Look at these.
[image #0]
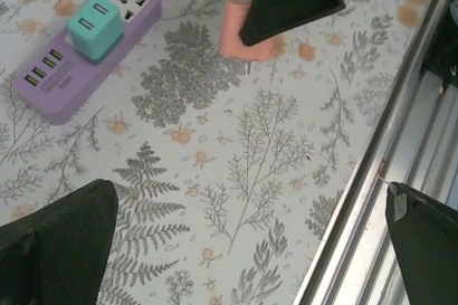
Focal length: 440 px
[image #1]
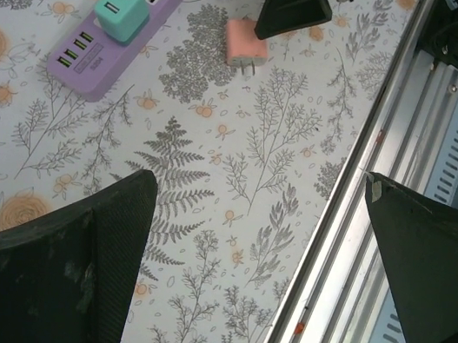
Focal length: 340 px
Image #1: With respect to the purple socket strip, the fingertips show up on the right side of the frame.
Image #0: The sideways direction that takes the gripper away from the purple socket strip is right.
